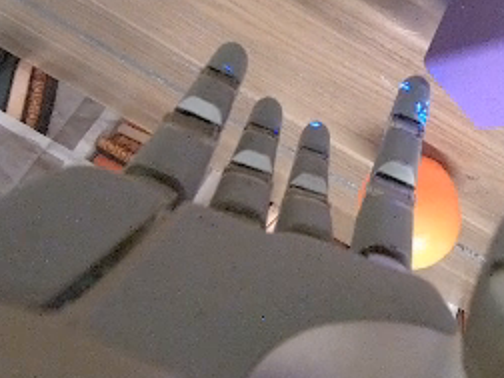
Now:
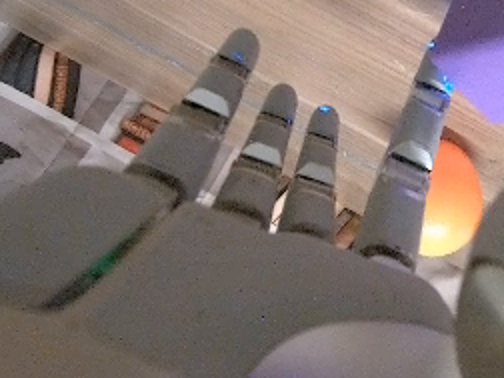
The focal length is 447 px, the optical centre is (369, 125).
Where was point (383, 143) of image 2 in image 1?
[366, 161]
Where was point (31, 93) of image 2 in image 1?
[3, 107]
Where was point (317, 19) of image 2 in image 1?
[308, 34]
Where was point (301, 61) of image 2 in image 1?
[289, 76]
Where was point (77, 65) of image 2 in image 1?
[54, 80]
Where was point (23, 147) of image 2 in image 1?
out of view
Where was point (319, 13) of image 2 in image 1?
[310, 29]
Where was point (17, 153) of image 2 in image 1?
out of view
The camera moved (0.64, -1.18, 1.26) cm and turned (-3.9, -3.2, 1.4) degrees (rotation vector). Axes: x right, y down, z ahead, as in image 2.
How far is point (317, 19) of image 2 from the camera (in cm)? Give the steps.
Same point in image 1: (308, 34)
Lens distortion: small, but non-square pixels can throw off triangulation
Depth by eye ≈ 25.2 cm
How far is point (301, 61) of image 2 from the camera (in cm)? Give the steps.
Same point in image 1: (289, 76)
Lens distortion: small
With the camera's turn undone = (289, 76) rotated by (3.9, 3.2, -1.4) degrees = (312, 47)
Parallax in y = 47 - 61 = -14 px
Pixels from centre = 47 - 125 = -78 px
Depth = (focal length · move down - pixels from centre · move ahead) / parallax = (447 · (-1.18) - (-78) · 1.26) / (-14) = (-527.46 - (-98.28)) / (-14) = -429.18 / (-14) = 30.7 cm
